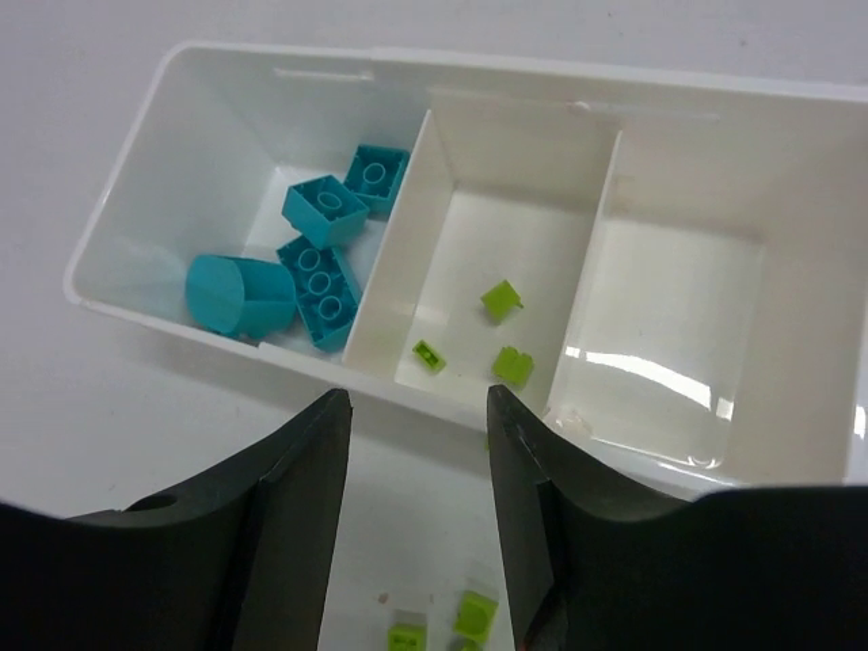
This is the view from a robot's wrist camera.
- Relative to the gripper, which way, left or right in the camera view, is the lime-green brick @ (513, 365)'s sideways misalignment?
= right
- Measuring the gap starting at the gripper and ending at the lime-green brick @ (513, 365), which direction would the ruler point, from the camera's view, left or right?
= right
